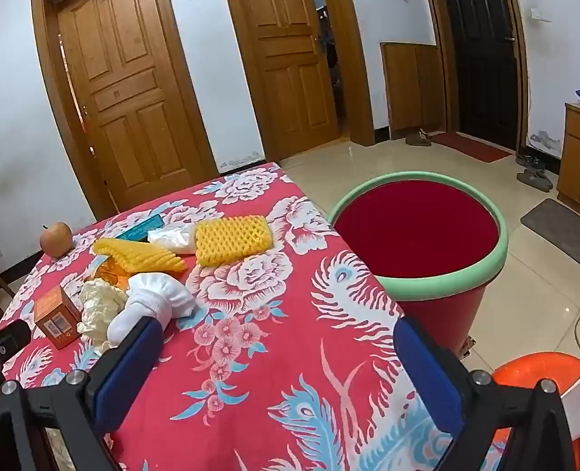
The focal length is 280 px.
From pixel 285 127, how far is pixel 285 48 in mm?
688

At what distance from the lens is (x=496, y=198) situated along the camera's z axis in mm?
1261

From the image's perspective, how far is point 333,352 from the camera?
0.596 ft

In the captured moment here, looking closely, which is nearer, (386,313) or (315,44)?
(386,313)

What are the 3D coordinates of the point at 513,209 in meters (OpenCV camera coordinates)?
(1.207, -0.145, 1.148)

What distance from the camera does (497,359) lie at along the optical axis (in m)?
0.582

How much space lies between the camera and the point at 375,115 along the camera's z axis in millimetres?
2173

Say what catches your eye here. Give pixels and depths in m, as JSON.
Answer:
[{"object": "white sock", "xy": [157, 305], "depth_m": 0.200}]

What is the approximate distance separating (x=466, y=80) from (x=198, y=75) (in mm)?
2381

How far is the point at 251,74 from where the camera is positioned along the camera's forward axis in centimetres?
166.4

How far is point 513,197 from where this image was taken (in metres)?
1.234

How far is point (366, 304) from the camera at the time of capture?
21.2 centimetres

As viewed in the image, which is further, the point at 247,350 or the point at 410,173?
the point at 410,173

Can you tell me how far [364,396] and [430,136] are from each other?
8.835ft

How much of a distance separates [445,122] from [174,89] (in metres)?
2.493

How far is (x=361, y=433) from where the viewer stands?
12.8cm

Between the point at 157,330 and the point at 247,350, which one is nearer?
the point at 157,330

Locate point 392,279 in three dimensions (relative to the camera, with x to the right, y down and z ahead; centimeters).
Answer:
(9.5, 4.1, 24.6)
